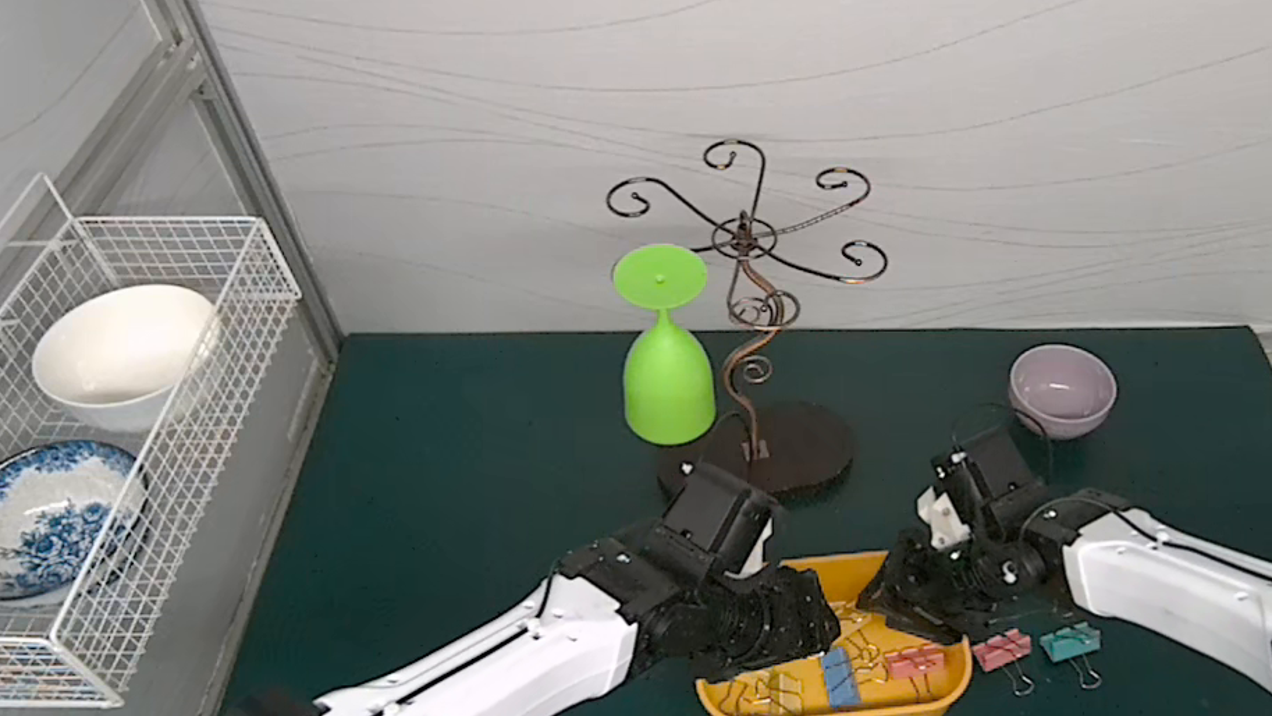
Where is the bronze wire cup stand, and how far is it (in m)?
(760, 301), 0.948 m
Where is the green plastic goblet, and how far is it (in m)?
(670, 392), 0.885 m
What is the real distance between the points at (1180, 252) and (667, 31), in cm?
63.3
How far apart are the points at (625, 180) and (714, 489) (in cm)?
35.8
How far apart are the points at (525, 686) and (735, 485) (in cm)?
20.3
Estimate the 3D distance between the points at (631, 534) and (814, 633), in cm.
17.0
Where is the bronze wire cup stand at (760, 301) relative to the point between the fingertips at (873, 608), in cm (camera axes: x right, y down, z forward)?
-10.3, -28.2, 1.6
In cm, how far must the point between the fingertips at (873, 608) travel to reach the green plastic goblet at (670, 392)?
27.0
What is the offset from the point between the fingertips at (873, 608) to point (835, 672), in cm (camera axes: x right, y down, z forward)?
-3.4, 6.2, 1.3
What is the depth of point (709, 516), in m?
0.68
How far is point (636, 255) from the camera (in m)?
0.83
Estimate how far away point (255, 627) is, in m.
0.99
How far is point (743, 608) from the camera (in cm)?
73.8
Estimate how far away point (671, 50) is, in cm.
97.2
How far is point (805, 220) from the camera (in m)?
0.88
